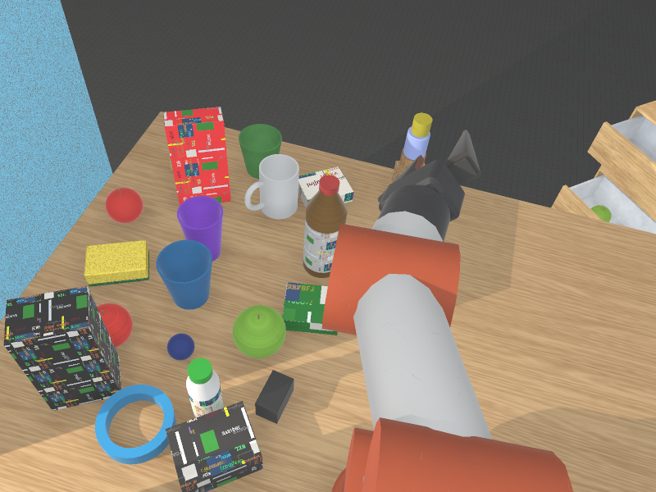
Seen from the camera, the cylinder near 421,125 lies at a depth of 981 mm.
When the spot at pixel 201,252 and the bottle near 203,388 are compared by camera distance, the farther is the spot at pixel 201,252.
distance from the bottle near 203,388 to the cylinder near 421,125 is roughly 556 mm
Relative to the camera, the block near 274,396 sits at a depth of 796 mm.
